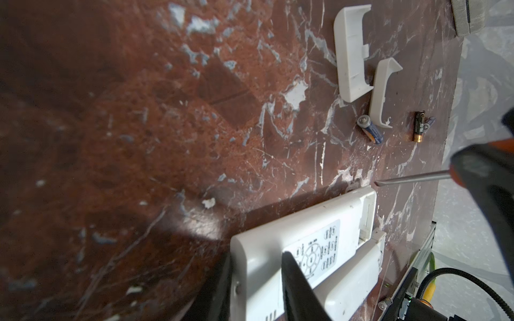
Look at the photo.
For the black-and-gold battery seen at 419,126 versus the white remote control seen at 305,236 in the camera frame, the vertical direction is up.
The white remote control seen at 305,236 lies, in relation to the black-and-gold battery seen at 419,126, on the left side of it in the image.
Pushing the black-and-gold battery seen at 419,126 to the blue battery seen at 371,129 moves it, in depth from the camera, closer
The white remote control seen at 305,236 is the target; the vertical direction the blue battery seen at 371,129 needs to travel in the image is down.
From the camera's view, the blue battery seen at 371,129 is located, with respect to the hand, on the right.
